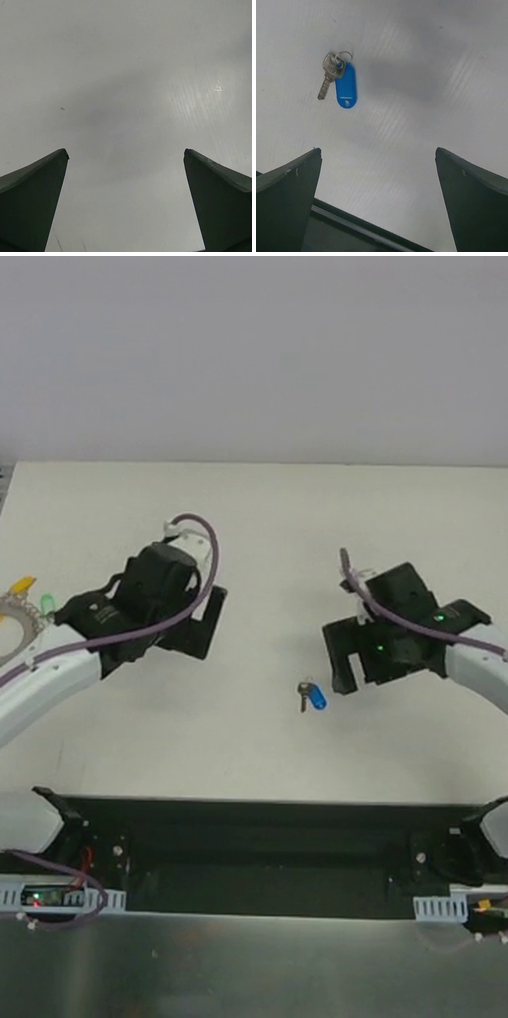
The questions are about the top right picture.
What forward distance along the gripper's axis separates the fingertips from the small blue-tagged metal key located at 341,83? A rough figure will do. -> It's 0.09 m.
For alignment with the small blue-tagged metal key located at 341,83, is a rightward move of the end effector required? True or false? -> false
